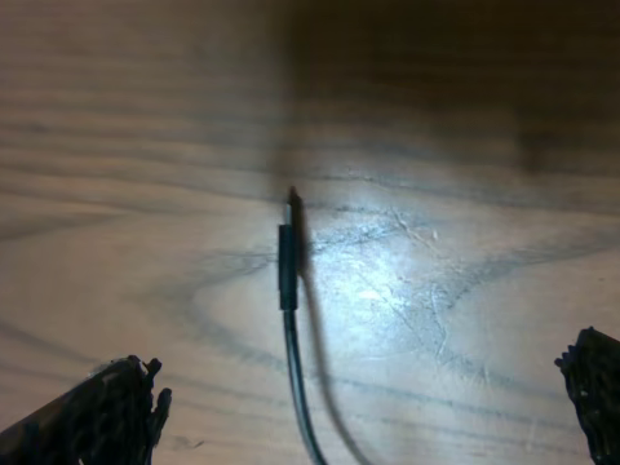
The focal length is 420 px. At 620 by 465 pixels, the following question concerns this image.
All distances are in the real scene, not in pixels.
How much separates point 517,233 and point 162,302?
138 millimetres

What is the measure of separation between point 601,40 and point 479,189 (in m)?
0.053

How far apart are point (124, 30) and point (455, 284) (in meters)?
0.140

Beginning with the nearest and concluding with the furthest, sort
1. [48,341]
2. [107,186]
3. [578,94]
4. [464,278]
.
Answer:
[578,94] < [464,278] < [107,186] < [48,341]

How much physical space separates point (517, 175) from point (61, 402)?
130 mm

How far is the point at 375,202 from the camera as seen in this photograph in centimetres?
14.1

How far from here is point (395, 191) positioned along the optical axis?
138 mm

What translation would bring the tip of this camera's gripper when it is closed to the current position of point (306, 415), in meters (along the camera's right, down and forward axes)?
(-0.009, 0.041, 0.079)

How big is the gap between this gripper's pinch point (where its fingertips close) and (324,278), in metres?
0.063

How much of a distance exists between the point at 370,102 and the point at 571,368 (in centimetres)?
9.2

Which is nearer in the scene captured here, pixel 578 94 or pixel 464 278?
pixel 578 94

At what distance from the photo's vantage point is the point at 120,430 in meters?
0.088

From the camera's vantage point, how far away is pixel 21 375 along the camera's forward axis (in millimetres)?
207

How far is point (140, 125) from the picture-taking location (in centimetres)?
15.2

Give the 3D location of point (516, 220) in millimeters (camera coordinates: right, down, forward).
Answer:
(68, -4, 132)

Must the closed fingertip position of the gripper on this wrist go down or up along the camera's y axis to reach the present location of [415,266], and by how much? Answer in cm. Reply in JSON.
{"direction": "up", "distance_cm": 2.2}

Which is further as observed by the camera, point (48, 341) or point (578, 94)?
point (48, 341)

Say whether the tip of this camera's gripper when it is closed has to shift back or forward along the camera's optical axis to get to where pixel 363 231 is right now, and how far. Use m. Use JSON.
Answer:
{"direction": "forward", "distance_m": 0.051}

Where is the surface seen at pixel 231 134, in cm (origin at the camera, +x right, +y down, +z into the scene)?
(-2.6, -3.3, 14.5)

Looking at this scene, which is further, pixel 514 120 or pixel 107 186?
pixel 107 186

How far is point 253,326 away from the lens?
16.9 cm

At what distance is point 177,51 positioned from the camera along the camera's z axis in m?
0.140

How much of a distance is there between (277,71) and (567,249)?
0.364 feet

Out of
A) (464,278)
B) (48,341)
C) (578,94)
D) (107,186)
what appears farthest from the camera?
(48,341)

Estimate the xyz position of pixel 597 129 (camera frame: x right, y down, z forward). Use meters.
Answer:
(0.086, -0.031, 0.118)

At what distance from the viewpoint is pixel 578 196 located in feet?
0.411

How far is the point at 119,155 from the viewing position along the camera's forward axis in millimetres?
157
